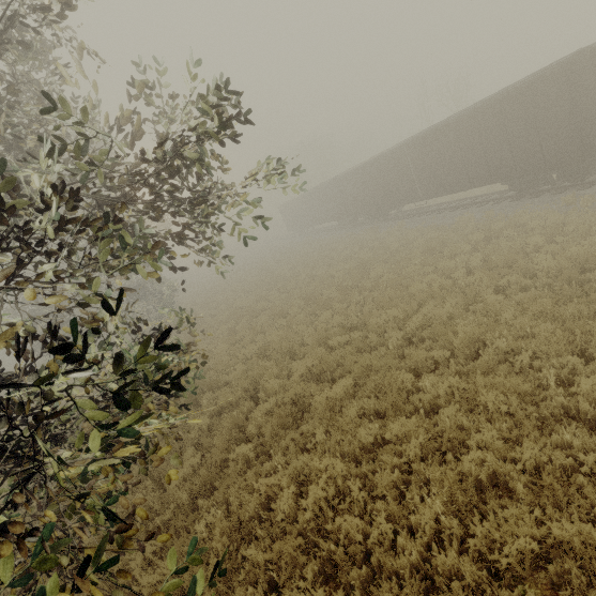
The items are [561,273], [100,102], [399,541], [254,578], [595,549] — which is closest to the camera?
[595,549]

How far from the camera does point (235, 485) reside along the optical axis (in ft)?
21.2

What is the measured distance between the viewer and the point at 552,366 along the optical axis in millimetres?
6071

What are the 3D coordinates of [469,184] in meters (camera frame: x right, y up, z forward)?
(9.06, 6.00, 17.54)

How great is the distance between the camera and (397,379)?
22.9ft

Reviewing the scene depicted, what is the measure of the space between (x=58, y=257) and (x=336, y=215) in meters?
30.9

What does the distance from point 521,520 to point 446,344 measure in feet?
14.6

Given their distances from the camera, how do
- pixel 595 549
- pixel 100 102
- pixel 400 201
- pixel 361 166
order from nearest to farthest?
pixel 595 549, pixel 100 102, pixel 400 201, pixel 361 166

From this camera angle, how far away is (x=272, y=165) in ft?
18.9

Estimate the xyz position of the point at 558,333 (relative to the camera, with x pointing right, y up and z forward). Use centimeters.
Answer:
(475, -64, 607)

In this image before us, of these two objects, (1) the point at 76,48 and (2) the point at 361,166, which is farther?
(2) the point at 361,166

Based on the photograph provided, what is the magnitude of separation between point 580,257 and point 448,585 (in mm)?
8681

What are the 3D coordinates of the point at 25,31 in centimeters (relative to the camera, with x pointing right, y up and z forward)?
(-583, 572, 742)

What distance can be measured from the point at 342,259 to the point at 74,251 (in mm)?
18298

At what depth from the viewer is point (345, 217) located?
31428 mm

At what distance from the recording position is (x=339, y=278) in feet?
55.3

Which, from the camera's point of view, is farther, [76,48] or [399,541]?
[76,48]

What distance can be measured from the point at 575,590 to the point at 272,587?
3604 millimetres

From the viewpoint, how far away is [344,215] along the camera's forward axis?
3143 cm

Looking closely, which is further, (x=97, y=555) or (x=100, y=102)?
(x=100, y=102)

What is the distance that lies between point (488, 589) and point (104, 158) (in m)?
6.17

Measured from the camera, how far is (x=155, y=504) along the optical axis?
705 cm
